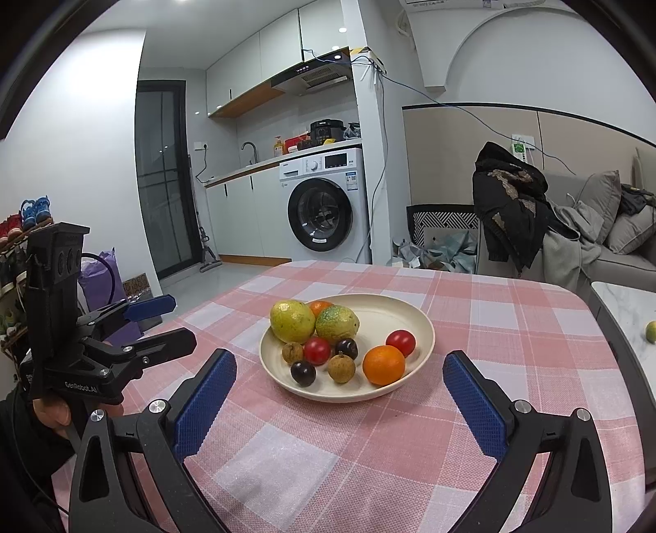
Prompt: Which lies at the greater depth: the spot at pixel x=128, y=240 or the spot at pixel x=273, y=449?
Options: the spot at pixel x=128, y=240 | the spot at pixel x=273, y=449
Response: the spot at pixel x=128, y=240

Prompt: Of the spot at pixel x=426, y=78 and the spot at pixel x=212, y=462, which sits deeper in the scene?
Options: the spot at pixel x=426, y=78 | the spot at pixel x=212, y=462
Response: the spot at pixel x=426, y=78

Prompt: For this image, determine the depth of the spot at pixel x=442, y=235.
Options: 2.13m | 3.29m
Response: 2.13m

